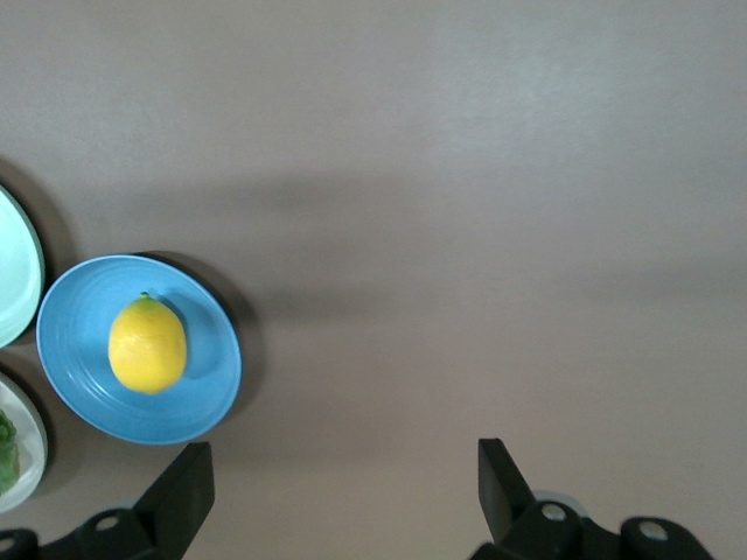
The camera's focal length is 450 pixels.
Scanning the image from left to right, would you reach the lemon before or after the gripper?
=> before
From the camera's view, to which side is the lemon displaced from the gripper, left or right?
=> left
